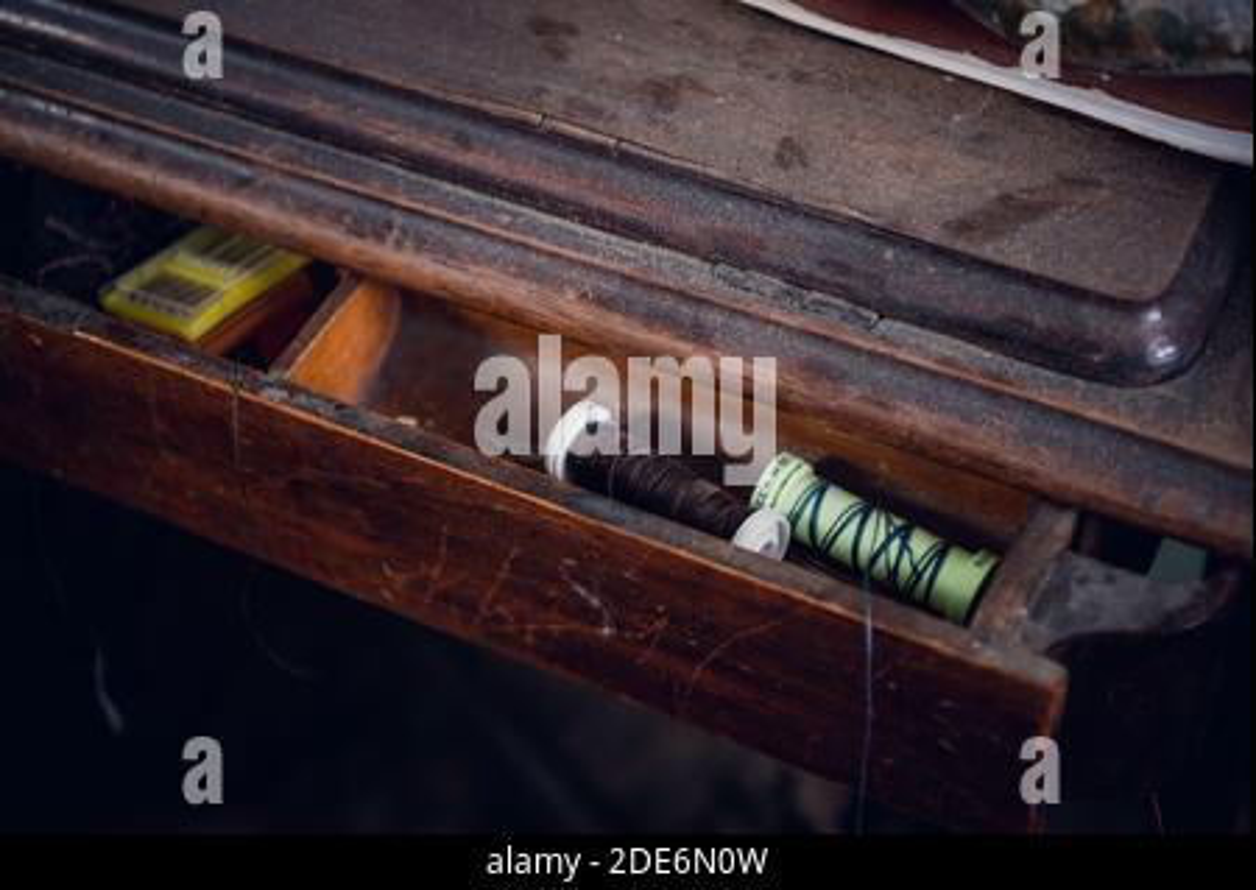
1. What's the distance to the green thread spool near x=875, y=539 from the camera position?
46.2 centimetres.
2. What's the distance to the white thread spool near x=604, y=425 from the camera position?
48.8 centimetres.
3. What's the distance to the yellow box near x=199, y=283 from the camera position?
52.7 centimetres.
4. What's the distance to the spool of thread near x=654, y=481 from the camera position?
47.7 centimetres.
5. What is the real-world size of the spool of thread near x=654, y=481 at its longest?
6.1 centimetres.
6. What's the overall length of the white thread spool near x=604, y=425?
6.2 centimetres.
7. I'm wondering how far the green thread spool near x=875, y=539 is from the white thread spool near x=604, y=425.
7.1 centimetres.
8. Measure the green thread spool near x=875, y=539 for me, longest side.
5.5 centimetres.
